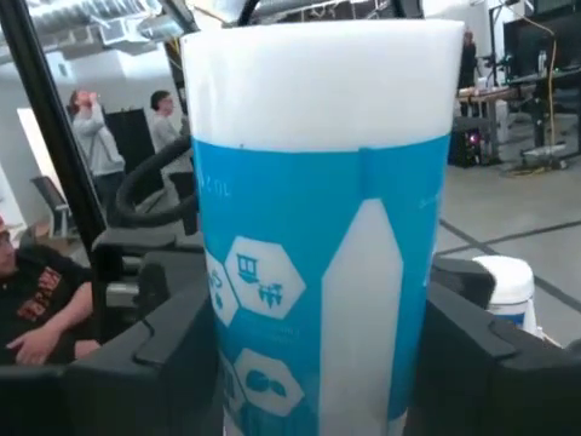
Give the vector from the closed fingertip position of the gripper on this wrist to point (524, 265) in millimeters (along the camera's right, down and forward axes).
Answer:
(363, 56, 524)

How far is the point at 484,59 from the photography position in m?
5.034

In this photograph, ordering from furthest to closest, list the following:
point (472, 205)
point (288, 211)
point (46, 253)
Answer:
point (472, 205) → point (46, 253) → point (288, 211)

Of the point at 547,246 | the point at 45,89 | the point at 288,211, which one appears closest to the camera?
the point at 288,211

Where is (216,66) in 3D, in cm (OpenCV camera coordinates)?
(-1.2, -2.3, 6.0)

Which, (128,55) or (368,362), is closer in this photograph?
(368,362)

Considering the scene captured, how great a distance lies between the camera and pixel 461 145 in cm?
494.8

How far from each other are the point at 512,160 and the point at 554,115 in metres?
0.605

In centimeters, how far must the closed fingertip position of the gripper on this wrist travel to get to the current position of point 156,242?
8.5

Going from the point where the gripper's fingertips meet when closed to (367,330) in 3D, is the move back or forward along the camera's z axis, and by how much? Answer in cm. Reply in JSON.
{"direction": "back", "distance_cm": 3.9}

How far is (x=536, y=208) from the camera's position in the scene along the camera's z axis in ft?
11.079

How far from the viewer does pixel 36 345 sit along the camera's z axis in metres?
1.166

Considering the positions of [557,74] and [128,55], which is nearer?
[557,74]

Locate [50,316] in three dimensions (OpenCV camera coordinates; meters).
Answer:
(-0.823, 0.338, 1.287)

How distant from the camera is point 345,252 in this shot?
0.064m

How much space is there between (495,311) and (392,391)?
611mm

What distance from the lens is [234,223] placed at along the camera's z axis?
67 millimetres

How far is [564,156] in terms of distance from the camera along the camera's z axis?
13.697 ft

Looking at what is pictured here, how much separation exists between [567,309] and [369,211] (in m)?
2.555

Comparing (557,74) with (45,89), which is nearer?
(45,89)

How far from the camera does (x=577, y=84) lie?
13.503 ft

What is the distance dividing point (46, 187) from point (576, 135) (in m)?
5.916

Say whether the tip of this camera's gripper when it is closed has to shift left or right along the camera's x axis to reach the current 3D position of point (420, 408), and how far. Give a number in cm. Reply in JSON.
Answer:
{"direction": "right", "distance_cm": 2.4}

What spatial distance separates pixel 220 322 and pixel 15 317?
4.826ft

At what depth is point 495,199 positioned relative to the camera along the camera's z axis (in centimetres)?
378.4

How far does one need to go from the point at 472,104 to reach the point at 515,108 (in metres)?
0.490

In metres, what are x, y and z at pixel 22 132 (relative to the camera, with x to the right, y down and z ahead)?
(-3.289, -1.048, 4.593)
